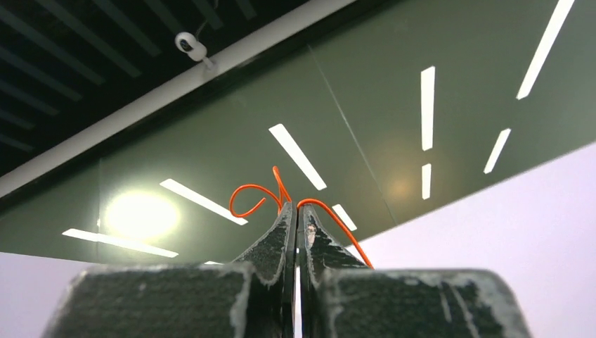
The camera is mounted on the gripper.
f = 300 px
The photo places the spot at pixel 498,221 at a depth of 0.68 m.
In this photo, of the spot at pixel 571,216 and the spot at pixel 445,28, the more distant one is the spot at pixel 445,28.
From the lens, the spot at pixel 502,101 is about 1.49 m away.
